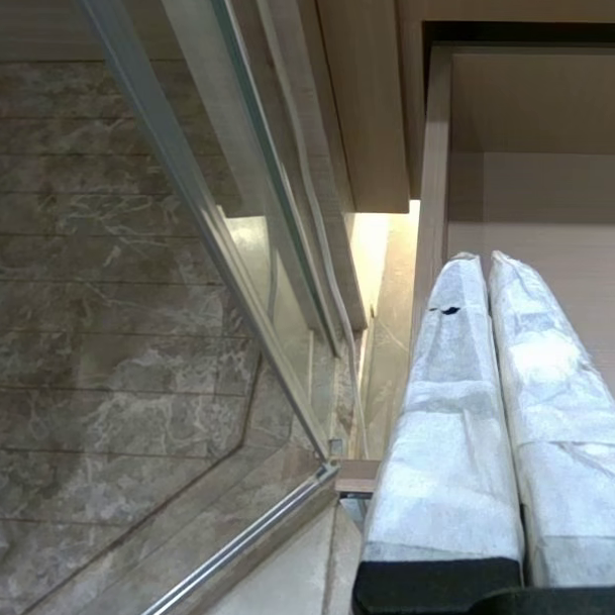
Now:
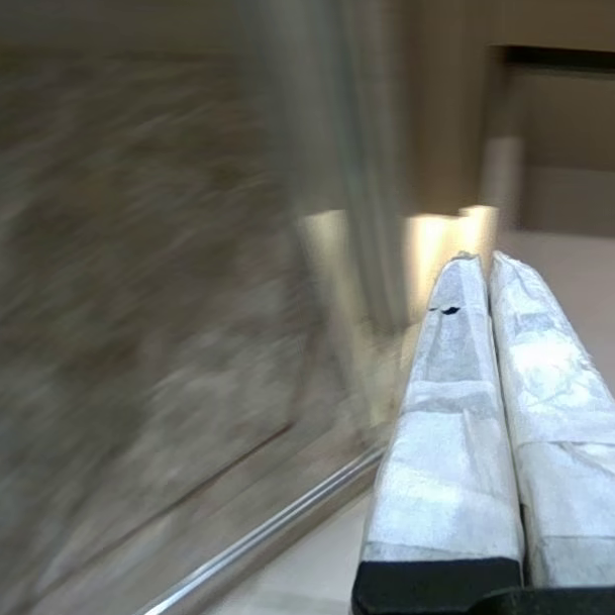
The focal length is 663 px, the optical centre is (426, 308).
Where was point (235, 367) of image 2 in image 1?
[178, 386]
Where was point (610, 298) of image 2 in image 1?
[565, 288]
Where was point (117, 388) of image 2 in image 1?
[50, 419]
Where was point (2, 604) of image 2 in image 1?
out of view
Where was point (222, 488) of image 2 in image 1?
[169, 519]
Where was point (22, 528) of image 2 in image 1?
out of view
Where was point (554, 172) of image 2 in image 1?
[499, 157]
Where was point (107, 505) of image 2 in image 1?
[44, 547]
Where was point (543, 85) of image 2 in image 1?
[478, 64]
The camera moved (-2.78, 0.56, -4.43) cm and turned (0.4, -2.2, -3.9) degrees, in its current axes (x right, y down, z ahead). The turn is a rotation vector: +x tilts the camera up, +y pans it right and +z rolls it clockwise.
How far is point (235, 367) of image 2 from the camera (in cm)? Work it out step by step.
Same point in image 1: (178, 386)
Lens distortion: small
Without the rotation = (178, 386) rotated by (-0.4, 2.2, 3.9) degrees = (202, 374)
Disparity in x = 202 − 235 = -33 px
Pixels from centre = 202 − 426 = -224 px
Depth = (focal length × move right − pixels from centre × move ahead) / disparity = (663 × (-2.78) − (-224) × (-4.43)) / (-33) = (-1843.14 − 992.32) / (-33) = -2835.46 / (-33) = 85.9 cm
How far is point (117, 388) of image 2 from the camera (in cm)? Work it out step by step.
Same point in image 1: (50, 419)
Lens distortion: small
Without the rotation = (50, 419) rotated by (-0.4, 2.2, 3.9) degrees = (76, 397)
Disparity in x = 76 − 117 = -41 px
Pixels from centre = 76 − 426 = -350 px
Depth = (focal length × move right − pixels from centre × move ahead) / disparity = (663 × (-2.78) − (-350) × (-4.43)) / (-41) = (-1843.14 − 1550.5) / (-41) = -3393.64 / (-41) = 82.8 cm
